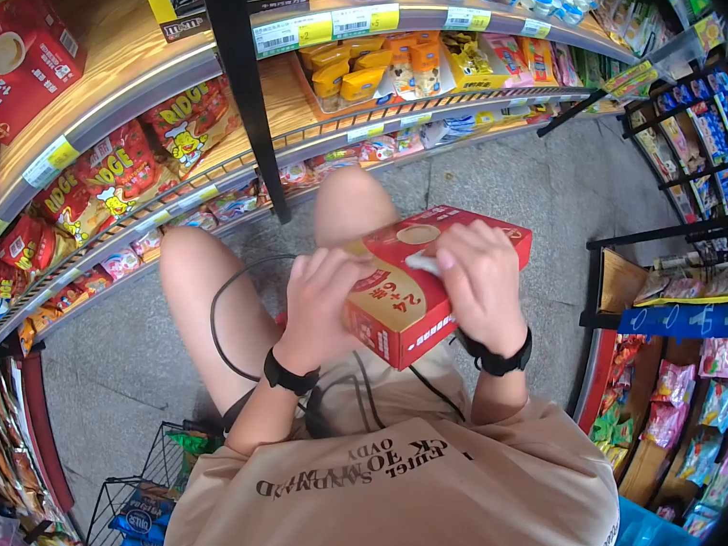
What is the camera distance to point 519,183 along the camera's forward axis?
41.55 inches

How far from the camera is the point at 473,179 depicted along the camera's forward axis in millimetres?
1008

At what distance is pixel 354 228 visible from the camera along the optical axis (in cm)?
39.6

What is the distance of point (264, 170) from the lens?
43.7 centimetres

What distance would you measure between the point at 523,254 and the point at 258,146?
0.37 m

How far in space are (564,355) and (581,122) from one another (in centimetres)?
134.7

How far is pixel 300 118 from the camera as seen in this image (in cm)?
49.3

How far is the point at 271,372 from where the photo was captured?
0.956 ft

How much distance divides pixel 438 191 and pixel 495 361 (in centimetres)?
79.4

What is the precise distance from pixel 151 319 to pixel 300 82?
0.81 m

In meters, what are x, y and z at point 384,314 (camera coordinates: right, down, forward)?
(0.016, 0.033, 0.233)

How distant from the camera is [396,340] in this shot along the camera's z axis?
222 mm

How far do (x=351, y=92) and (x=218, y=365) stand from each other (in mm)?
459

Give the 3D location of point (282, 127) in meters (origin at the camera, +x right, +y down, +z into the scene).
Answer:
(-0.152, -0.276, 0.497)

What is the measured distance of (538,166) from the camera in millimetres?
1088

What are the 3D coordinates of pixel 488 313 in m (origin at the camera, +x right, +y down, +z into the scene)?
(0.105, 0.034, 0.231)

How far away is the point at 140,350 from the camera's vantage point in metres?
0.73
